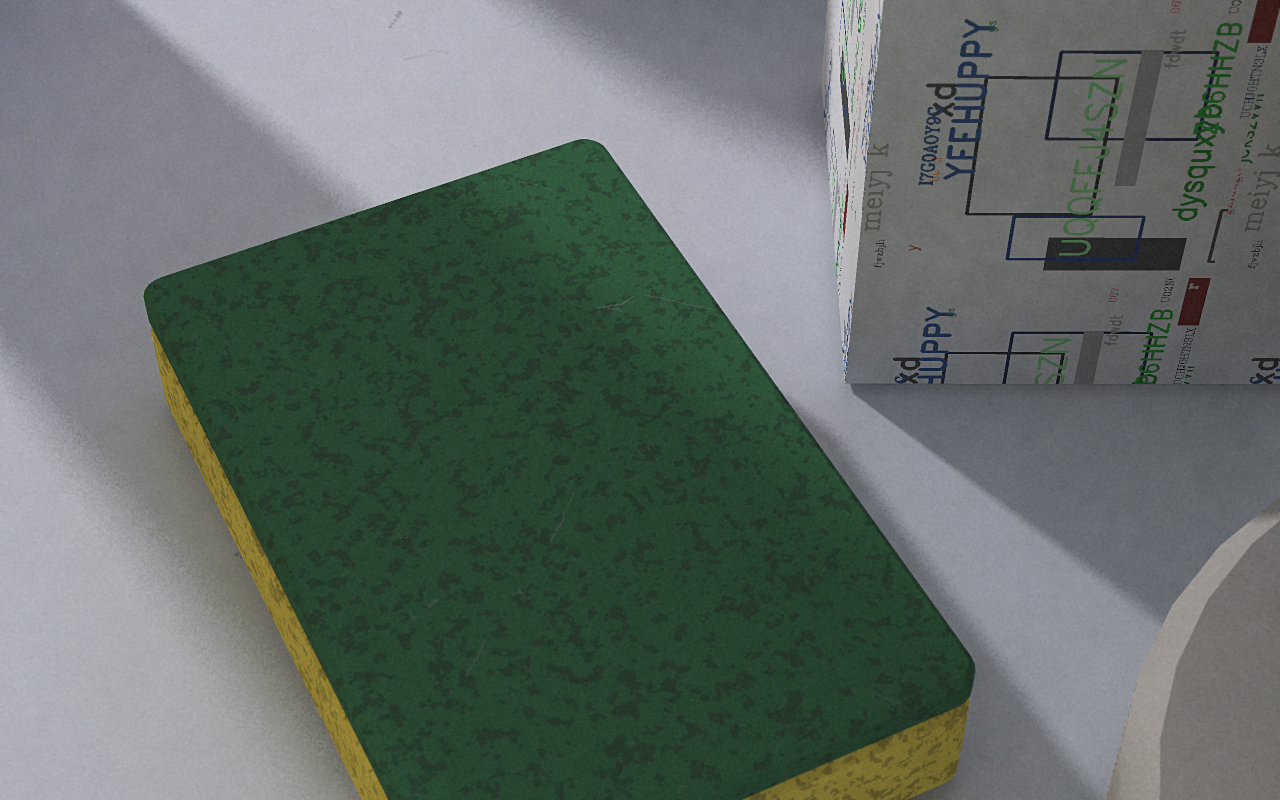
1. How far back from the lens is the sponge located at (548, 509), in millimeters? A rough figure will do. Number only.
321
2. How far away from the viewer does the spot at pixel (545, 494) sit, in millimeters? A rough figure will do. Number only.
323
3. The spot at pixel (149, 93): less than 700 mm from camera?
Yes
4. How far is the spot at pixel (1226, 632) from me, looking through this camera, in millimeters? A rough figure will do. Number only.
295
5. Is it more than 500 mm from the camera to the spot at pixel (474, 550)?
No
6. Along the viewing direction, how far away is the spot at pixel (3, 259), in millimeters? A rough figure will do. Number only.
387
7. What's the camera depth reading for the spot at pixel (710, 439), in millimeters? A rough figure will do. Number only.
329
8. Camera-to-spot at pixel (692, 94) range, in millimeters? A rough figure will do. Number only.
414
